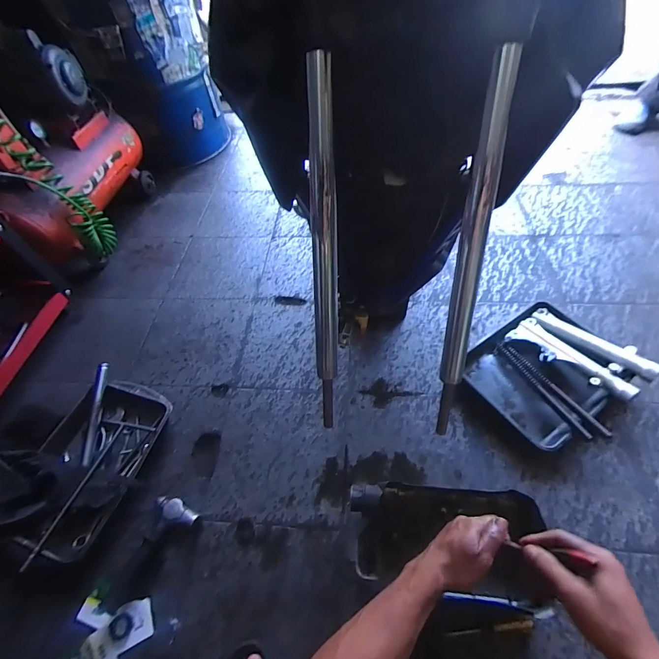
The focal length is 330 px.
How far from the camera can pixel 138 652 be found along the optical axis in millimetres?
571

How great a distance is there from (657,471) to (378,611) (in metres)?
0.674

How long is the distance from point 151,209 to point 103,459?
3.221ft

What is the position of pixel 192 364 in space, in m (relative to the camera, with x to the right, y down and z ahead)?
(-0.376, 0.095, 0.914)

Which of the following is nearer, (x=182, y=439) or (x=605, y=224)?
(x=182, y=439)

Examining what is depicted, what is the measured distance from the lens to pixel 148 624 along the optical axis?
0.590 m

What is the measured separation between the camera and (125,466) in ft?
2.457

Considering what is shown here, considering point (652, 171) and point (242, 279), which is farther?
point (652, 171)

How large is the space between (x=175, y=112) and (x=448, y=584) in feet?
5.425

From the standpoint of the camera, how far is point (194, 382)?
2.859 ft

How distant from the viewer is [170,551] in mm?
650

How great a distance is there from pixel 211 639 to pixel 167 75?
1.665m

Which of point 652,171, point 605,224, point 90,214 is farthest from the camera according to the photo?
point 652,171

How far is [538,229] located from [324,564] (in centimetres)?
116.9

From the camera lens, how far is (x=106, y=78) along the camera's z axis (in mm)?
1166

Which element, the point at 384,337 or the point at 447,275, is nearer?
the point at 384,337

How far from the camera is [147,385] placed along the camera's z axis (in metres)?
0.860

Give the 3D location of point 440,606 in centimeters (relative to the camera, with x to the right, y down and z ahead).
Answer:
(19.1, 47.3, 57.2)

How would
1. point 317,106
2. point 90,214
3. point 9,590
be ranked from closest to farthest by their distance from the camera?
point 317,106, point 9,590, point 90,214

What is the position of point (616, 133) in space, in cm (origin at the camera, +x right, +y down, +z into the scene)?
(122.0, -83.3, 142.2)

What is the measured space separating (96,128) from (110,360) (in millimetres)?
802

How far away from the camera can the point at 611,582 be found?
34.2 cm

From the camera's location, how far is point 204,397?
841 millimetres
